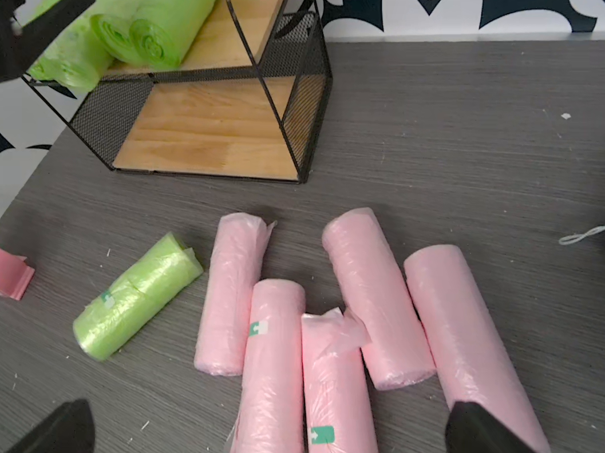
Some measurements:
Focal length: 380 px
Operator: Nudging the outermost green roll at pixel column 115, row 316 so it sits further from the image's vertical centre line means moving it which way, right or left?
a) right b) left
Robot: b
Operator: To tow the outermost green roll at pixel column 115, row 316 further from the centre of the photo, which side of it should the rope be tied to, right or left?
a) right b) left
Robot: b
